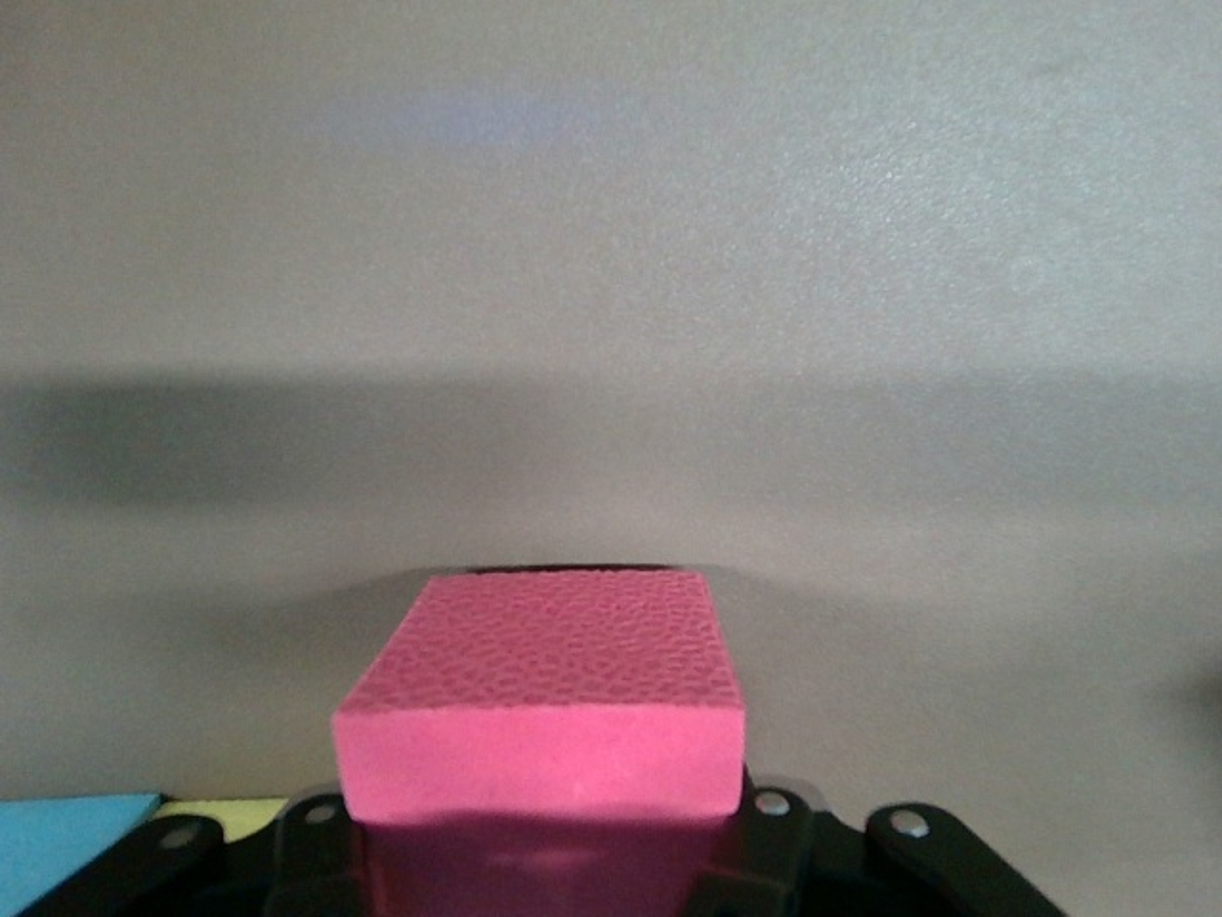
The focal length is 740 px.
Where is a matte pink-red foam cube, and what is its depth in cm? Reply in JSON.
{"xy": [545, 711], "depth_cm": 10.3}
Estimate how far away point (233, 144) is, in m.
0.157
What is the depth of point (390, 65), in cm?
15.3
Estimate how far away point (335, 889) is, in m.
0.089
